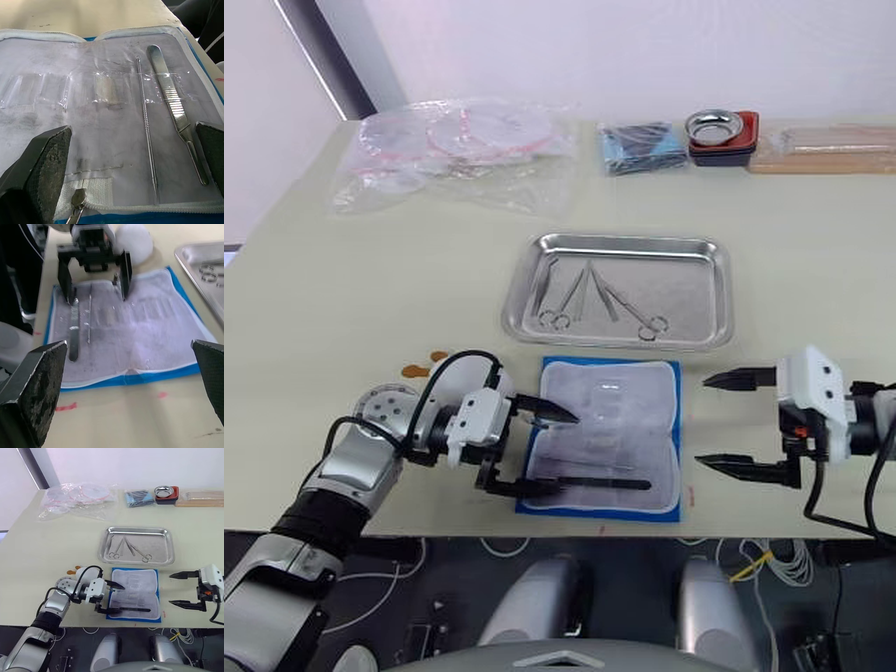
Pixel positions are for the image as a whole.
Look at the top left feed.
the spot at pixel (108, 51)/the thin probe located at (147, 126) closer to camera	The thin probe located at (147, 126).
distance camera to the flat ridged steel handle located at (172, 98)	11.6 cm.
range to the spot at pixel (48, 161)	7.0 cm.
the spot at pixel (4, 66) z-depth	14.2 cm.
more distant of the spot at pixel (15, 128) / the spot at pixel (132, 74)	The spot at pixel (132, 74).
the spot at pixel (19, 38) camera range	17.3 cm.
the spot at pixel (131, 174) depth	8.6 cm.
d(the thin probe located at (147, 126), the flat ridged steel handle located at (172, 98))	2.8 cm.
